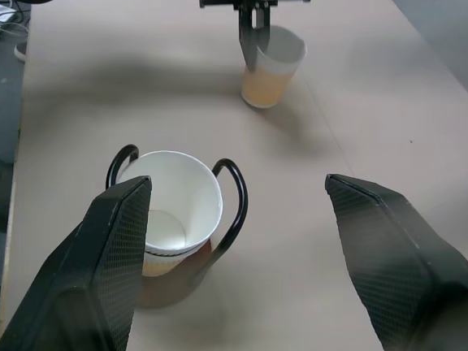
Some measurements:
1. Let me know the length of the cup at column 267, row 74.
10.4 cm
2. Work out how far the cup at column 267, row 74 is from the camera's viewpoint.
37.7 cm
